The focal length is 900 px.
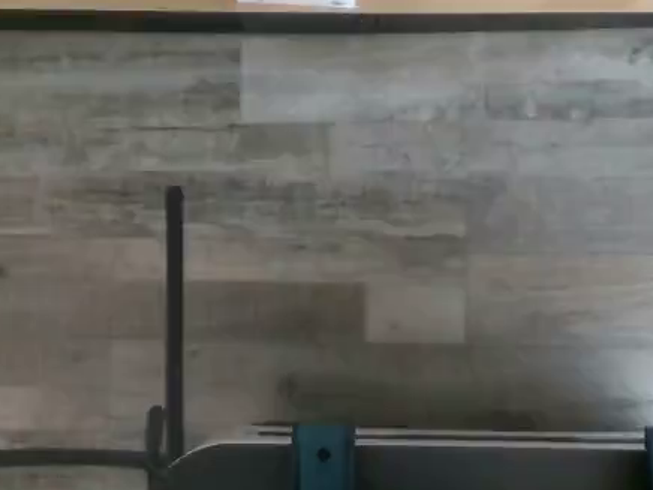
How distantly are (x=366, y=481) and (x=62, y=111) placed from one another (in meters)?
0.590

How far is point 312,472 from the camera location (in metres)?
0.584

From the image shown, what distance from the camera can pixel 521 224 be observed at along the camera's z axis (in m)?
0.949

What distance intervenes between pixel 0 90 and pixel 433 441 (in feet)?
2.142

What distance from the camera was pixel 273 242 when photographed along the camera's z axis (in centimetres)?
97.2

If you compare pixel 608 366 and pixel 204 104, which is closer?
pixel 608 366

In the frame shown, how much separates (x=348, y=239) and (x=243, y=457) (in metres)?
0.384

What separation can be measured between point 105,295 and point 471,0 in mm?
491

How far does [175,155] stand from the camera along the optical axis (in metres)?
0.988

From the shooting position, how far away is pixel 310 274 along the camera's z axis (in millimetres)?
965

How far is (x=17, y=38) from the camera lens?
3.333 feet

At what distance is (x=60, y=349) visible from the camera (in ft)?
3.220

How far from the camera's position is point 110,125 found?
0.998m

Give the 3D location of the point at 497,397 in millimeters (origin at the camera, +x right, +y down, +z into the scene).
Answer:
(179, 159, 936)

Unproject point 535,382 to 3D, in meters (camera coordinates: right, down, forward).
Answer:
(0.217, 0.143, 0.934)

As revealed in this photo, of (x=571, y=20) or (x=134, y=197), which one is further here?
(x=134, y=197)

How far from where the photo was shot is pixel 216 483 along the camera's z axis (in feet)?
2.036

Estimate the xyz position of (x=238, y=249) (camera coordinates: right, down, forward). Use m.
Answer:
(-0.095, 0.005, 0.974)

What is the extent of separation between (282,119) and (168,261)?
0.198 m

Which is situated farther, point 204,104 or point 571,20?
point 204,104

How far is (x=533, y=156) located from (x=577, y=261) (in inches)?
4.67
